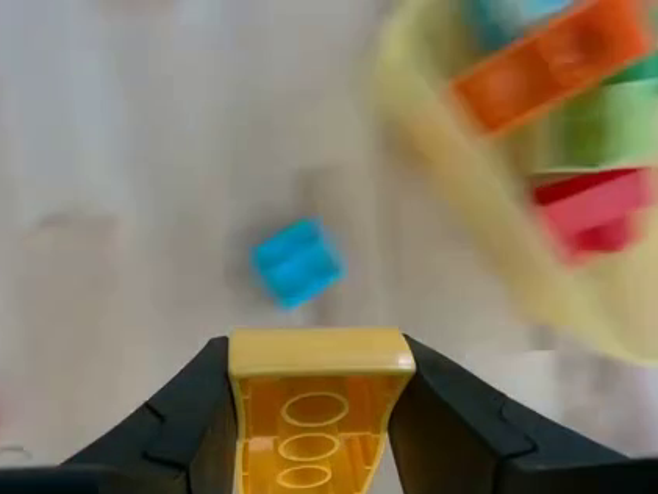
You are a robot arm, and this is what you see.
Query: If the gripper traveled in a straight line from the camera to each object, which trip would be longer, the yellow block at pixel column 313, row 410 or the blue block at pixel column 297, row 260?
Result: the blue block
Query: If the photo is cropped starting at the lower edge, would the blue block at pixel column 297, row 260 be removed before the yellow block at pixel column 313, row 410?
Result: no
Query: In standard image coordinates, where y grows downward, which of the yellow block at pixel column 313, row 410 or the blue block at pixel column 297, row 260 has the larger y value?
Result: the yellow block
